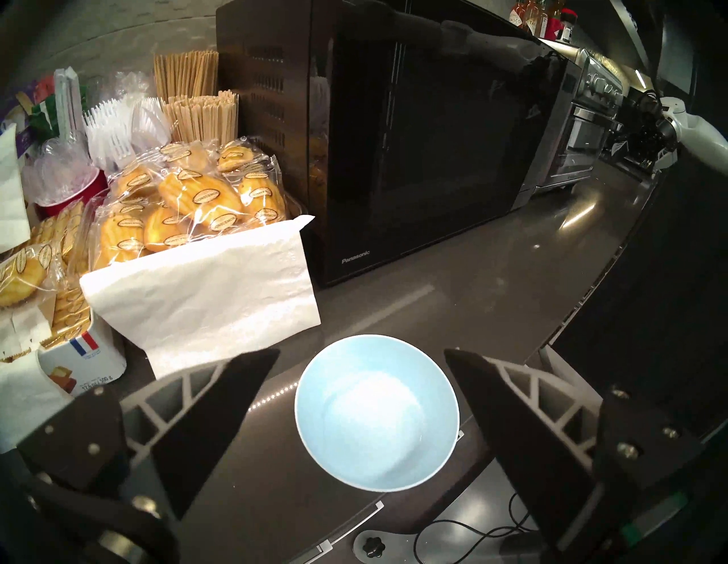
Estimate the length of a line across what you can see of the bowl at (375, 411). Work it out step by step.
Physical size: about 12.0 cm
Opposite edges: (297, 386), (457, 440)
Apparent size = sqrt((457 - 297)^2 + (440 - 386)^2) = 169 px
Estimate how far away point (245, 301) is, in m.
0.239
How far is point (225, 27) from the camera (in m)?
0.312
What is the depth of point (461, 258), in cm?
41.5
